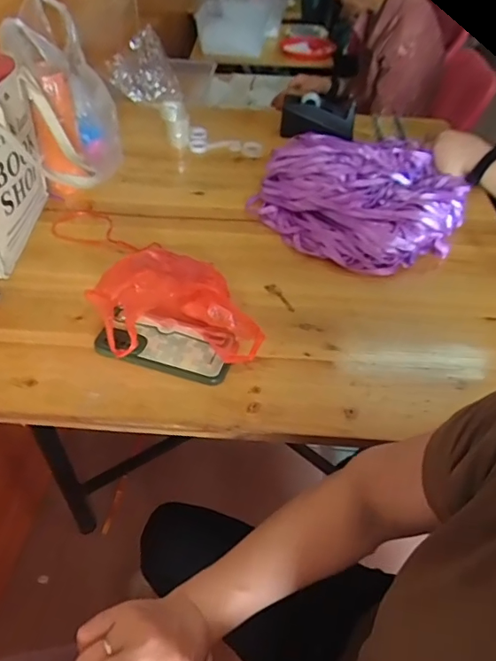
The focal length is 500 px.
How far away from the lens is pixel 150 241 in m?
0.788

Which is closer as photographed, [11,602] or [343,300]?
[343,300]

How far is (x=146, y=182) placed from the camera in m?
0.890

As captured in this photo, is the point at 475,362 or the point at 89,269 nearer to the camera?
the point at 475,362

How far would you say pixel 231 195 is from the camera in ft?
2.870

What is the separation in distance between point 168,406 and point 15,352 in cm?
20.8

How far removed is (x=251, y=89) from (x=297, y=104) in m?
1.027

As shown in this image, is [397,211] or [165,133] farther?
[165,133]

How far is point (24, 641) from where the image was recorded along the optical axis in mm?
1038

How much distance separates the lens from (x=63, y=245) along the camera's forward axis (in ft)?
2.491

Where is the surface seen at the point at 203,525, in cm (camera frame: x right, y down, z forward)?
(-6.7, 29.1, 74.1)

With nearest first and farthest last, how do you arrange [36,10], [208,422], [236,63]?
1. [208,422]
2. [36,10]
3. [236,63]

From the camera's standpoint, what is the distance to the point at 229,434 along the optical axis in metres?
0.537

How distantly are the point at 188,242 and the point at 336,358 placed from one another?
307 mm

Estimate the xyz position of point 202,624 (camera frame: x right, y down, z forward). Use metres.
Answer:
(-0.039, 0.249, 0.422)

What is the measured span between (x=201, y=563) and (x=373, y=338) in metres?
0.418

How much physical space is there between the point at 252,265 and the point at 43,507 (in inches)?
32.60

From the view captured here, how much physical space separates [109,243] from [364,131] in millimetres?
634

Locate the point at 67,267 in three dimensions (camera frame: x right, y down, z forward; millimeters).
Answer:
(-260, -91, 718)

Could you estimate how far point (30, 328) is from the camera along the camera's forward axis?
63.4 centimetres

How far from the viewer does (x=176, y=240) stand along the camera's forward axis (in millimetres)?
771

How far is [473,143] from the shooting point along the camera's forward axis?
92.2 cm

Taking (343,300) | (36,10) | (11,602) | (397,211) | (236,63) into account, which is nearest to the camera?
(343,300)
